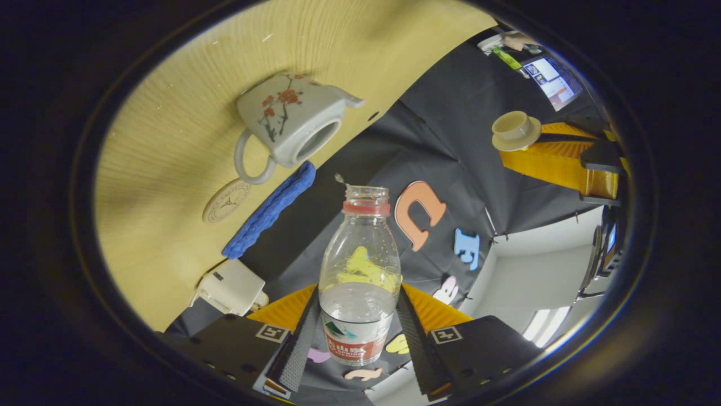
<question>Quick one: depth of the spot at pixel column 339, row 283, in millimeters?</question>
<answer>Approximately 113mm.</answer>
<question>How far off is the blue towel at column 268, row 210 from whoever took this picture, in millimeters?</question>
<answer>Approximately 397mm.</answer>
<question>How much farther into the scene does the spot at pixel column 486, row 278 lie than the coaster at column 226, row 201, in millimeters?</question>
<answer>Approximately 1052mm.</answer>
